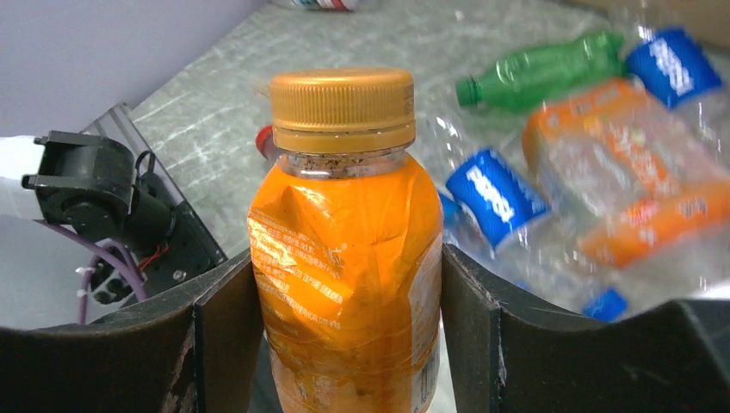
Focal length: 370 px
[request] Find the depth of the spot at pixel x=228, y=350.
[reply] 9.9 cm
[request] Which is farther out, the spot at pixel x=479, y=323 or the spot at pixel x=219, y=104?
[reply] The spot at pixel x=219, y=104
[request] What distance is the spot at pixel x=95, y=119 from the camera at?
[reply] 60.7 cm
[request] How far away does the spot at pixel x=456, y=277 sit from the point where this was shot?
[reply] 11.3 cm
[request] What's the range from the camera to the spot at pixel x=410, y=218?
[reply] 9.9 cm
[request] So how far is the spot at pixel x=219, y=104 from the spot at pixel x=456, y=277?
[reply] 53.4 cm
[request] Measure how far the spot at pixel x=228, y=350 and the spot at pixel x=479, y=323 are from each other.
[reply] 6.6 cm
